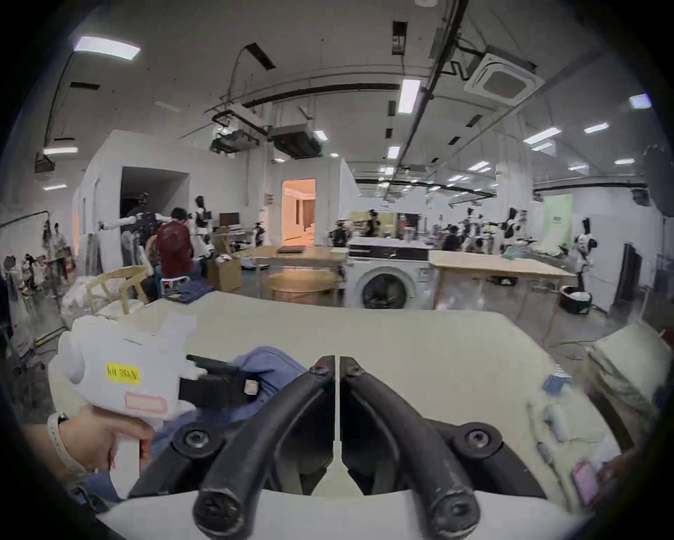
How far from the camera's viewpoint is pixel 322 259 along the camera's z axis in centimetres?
146.8

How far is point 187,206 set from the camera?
3.826 m

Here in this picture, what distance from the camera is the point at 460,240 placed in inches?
162.18

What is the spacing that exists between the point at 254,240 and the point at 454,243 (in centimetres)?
438.5

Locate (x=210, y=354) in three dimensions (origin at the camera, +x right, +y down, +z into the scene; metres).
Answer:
(-0.435, 0.288, 0.561)

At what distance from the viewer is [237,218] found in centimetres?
532.6

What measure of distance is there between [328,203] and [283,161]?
2210 millimetres

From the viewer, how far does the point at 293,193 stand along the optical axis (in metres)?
6.587

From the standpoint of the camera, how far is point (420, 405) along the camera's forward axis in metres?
0.407

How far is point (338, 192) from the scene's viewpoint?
603.9cm

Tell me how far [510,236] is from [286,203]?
6466mm

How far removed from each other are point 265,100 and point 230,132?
194.4 cm

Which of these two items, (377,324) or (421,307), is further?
(421,307)

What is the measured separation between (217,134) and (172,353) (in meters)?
6.268

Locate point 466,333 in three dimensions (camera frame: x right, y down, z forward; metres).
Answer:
(0.568, 0.276, 0.735)

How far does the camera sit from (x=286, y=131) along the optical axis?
4319 millimetres

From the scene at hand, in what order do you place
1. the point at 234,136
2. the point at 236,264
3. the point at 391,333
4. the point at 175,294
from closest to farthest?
the point at 391,333 < the point at 175,294 < the point at 236,264 < the point at 234,136

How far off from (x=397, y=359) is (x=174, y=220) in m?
2.510

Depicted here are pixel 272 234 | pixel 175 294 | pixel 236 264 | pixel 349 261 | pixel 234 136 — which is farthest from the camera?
pixel 272 234

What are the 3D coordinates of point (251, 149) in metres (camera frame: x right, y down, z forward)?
(-2.741, -3.851, 5.255)

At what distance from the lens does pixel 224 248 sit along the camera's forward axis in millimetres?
4118

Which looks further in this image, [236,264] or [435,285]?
[236,264]

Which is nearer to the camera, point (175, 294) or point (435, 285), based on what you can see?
point (175, 294)
